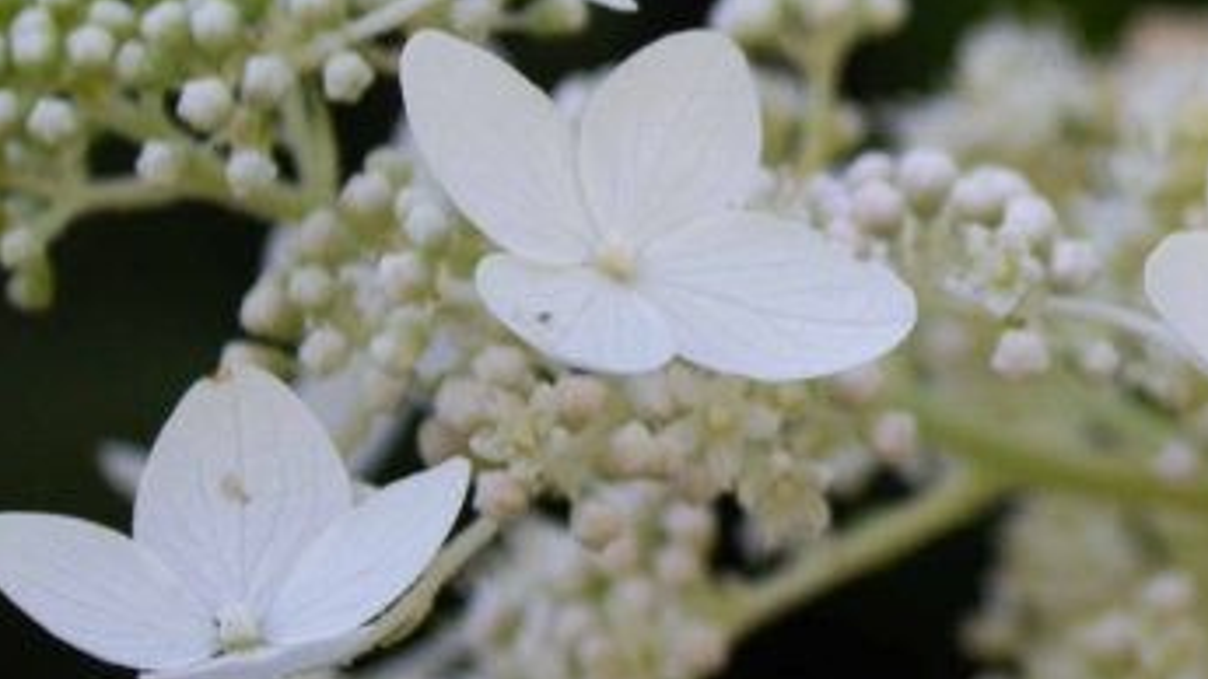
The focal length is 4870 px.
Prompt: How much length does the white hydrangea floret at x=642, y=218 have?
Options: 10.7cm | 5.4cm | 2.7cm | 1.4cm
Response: 2.7cm

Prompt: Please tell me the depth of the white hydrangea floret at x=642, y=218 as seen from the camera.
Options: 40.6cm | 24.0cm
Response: 24.0cm

